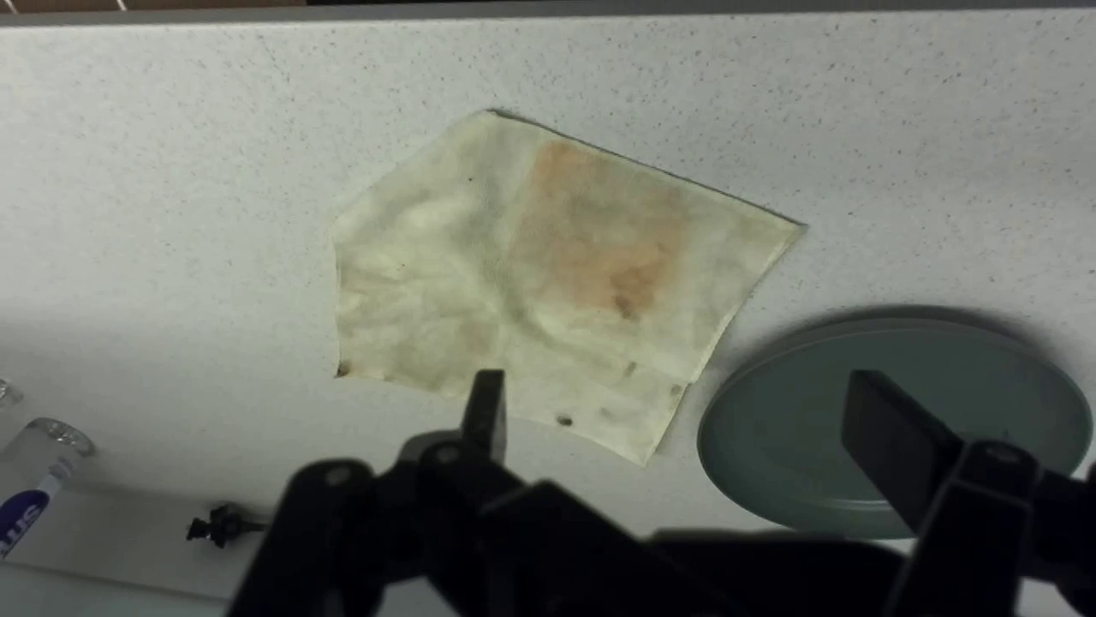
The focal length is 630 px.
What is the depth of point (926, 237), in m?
0.373
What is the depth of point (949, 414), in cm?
46.3
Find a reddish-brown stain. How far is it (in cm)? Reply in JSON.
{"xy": [603, 221], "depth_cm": 40.5}
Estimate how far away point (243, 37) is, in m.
0.360
